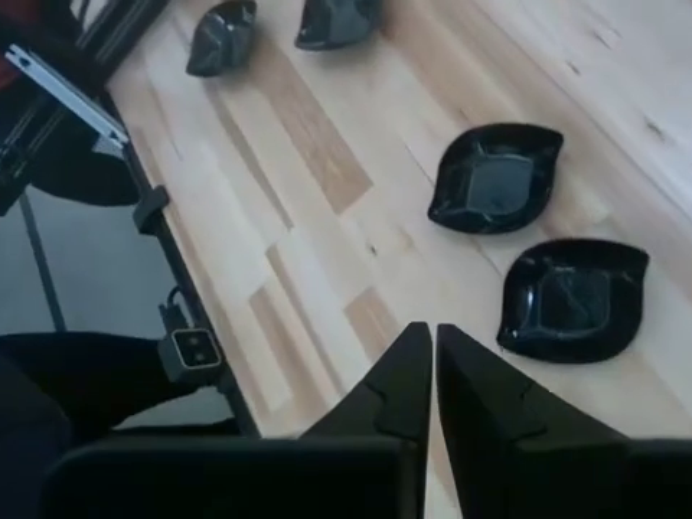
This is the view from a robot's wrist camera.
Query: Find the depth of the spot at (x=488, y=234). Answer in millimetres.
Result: 348
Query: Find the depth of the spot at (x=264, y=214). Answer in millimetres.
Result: 504
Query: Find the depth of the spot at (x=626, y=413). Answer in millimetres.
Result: 295
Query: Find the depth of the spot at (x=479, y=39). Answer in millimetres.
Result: 397
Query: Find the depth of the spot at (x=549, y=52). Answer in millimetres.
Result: 362
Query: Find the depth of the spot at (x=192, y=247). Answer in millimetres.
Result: 559
